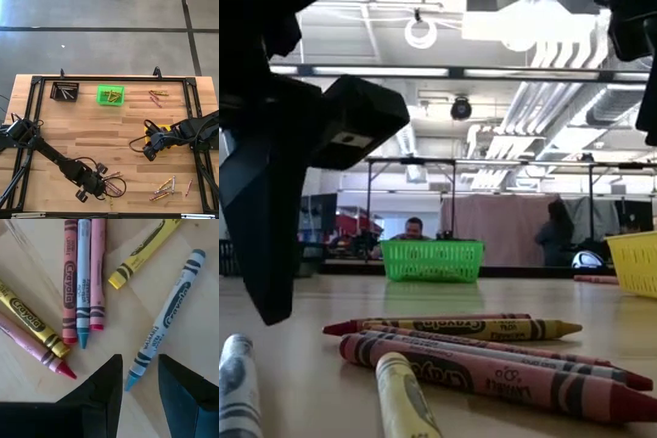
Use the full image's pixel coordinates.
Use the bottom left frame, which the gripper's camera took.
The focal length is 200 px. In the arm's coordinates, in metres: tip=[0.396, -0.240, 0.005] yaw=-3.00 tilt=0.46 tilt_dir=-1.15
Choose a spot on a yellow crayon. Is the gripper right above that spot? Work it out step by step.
Yellow crayon: pixel (13, 307)
Spot straight below the gripper: (142, 363)
Gap right in the image: about -0.080 m
Gap up in the image: about 0.035 m
Image right, in the arm's axes = (cos(yaw), sin(yaw)) = (cos(-3.00), sin(-3.00)) = (-0.990, -0.141)
Image up, in the arm's axes = (-sin(yaw), cos(yaw)) = (0.141, -0.990)
Move = gap right * image right + gap up * image up = -0.080 * (-0.990, -0.141) + 0.035 * (0.141, -0.990) = (0.084, -0.023) m
Target = tip + move = (0.396, -0.240) + (0.084, -0.023) = (0.480, -0.263) m
Distance to move = sqrt(0.084^2 + (-0.023)^2) = 0.087 m
Lined up (within 0.02 m)? 0.087 >= 0.02, so no
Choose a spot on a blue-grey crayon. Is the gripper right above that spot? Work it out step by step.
Blue-grey crayon: pixel (167, 319)
Spot straight below the gripper: (142, 363)
Gap right in the image: about 0.015 m
Gap up in the image: about 0.026 m
Image right, in the arm's axes = (cos(yaw), sin(yaw)) = (cos(-3.00), sin(-3.00)) = (-0.990, -0.141)
Image up, in the arm's axes = (-sin(yaw), cos(yaw)) = (0.141, -0.990)
Move = gap right * image right + gap up * image up = 0.015 * (-0.990, -0.141) + 0.026 * (0.141, -0.990) = (-0.011, -0.028) m
Target = tip + move = (0.396, -0.240) + (-0.011, -0.028) = (0.385, -0.268) m
Distance to move = sqrt((-0.011)^2 + (-0.028)^2) = 0.030 m
Lined up (within 0.02 m)? 0.030 >= 0.02, so no
